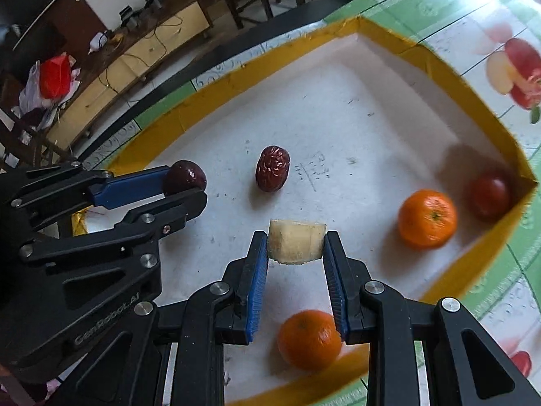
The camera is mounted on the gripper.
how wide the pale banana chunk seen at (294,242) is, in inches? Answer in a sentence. The estimated width of the pale banana chunk seen at (294,242) is 1.0 in.
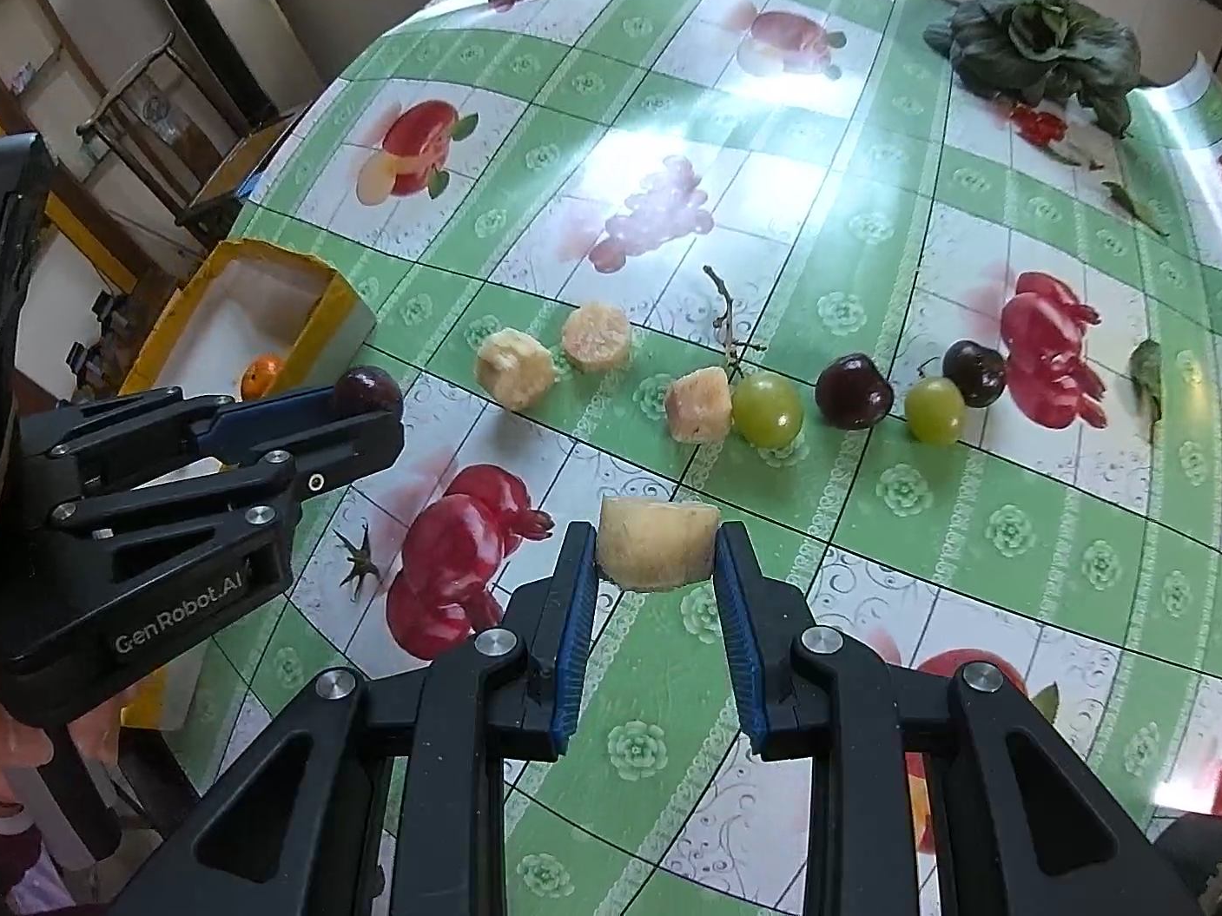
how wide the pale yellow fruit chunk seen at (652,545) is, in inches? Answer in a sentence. The estimated width of the pale yellow fruit chunk seen at (652,545) is 1.0 in.
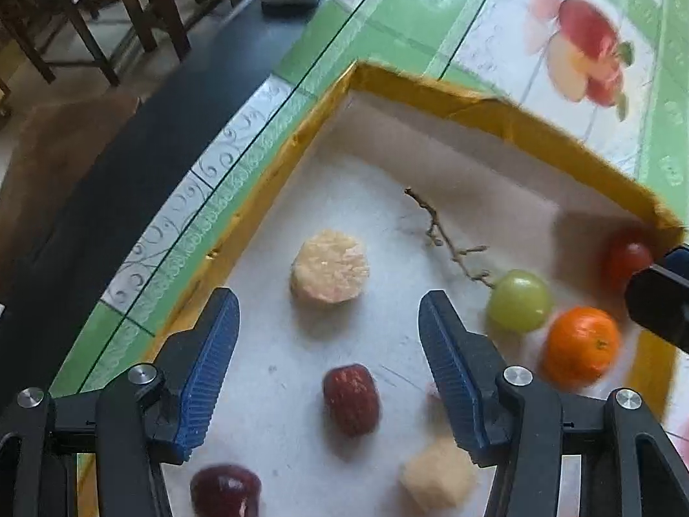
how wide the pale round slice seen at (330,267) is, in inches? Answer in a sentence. The estimated width of the pale round slice seen at (330,267) is 1.1 in.
